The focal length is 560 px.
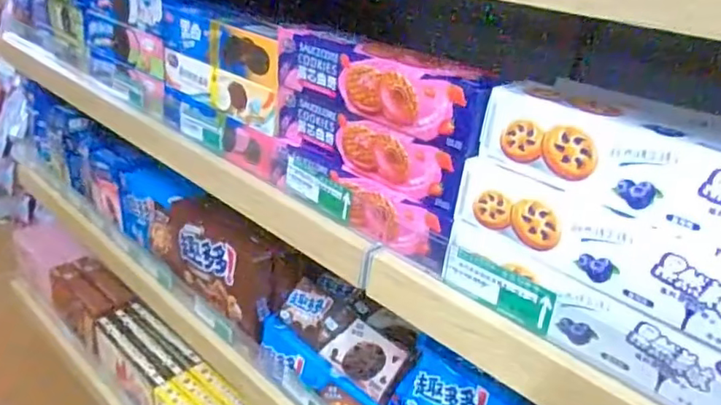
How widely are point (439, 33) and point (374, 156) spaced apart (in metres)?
0.120

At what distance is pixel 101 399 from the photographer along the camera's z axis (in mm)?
1070

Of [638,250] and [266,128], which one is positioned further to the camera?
[266,128]

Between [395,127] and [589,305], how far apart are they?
20.6 cm

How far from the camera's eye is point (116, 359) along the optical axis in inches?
38.84

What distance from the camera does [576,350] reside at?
1.355 feet

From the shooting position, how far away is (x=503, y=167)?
0.422 m

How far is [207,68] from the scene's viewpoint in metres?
0.652

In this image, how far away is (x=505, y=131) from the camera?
1.366 feet

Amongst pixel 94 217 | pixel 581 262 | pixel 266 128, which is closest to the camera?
pixel 581 262

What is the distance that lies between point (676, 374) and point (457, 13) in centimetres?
30.8

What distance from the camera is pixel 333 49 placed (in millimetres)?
506

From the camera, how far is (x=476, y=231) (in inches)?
17.66

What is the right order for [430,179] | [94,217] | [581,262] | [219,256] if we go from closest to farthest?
1. [581,262]
2. [430,179]
3. [219,256]
4. [94,217]

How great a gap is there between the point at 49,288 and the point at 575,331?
1.125m

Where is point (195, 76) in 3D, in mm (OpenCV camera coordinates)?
(-196, -151, 671)

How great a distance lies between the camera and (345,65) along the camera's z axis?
49.4cm

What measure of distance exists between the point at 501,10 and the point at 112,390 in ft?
3.036

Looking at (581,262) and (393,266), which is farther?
(393,266)

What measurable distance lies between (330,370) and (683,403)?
38.8 centimetres

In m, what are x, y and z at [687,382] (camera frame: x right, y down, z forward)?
(0.214, 0.118, 0.368)

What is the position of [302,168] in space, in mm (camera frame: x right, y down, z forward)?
(-59, -35, 573)

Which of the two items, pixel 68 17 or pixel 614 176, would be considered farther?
pixel 68 17
